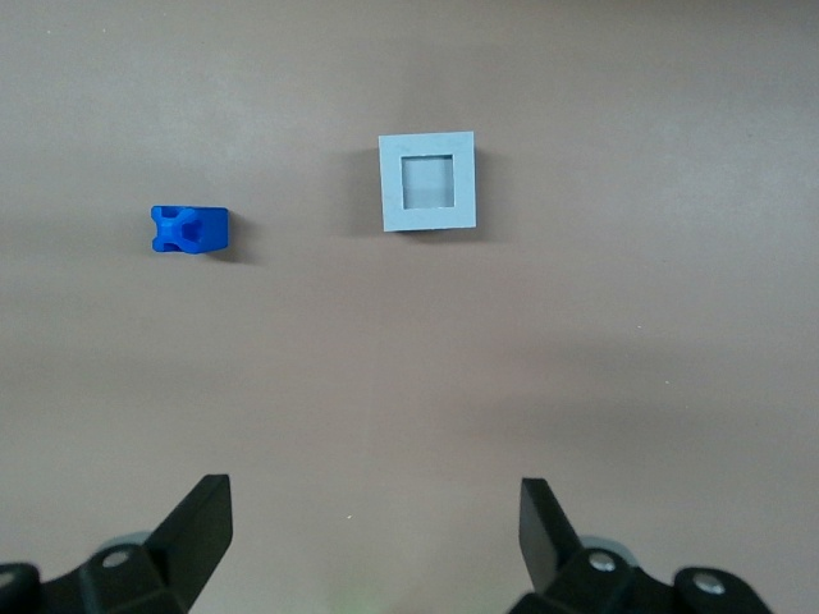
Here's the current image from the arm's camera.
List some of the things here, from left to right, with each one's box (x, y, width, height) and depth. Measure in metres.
- blue plastic block: [151, 205, 78, 48]; 0.479 m
- blue plastic block: [379, 132, 97, 100]; 0.485 m

